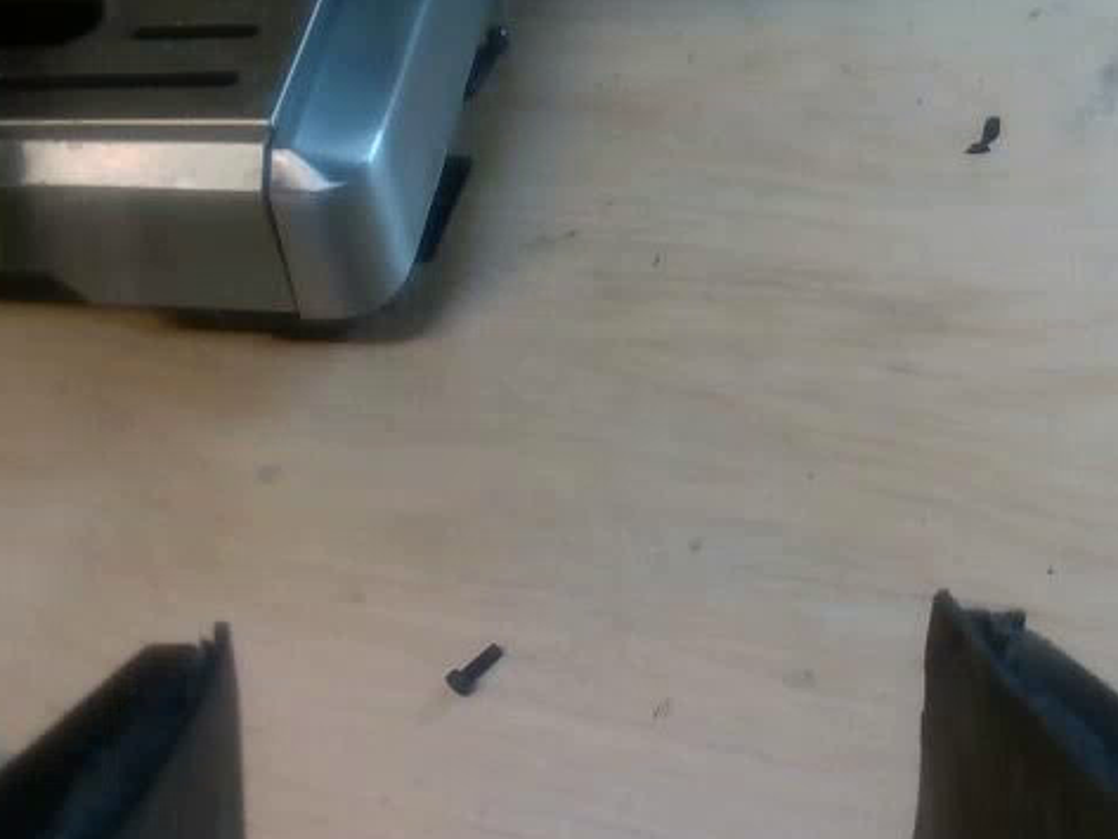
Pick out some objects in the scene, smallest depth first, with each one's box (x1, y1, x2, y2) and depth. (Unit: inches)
small black screw: [444, 643, 503, 697]; 12.2 in
black plastic object: [416, 154, 473, 265]; 15.3 in
black plastic object: [463, 24, 513, 102]; 16.0 in

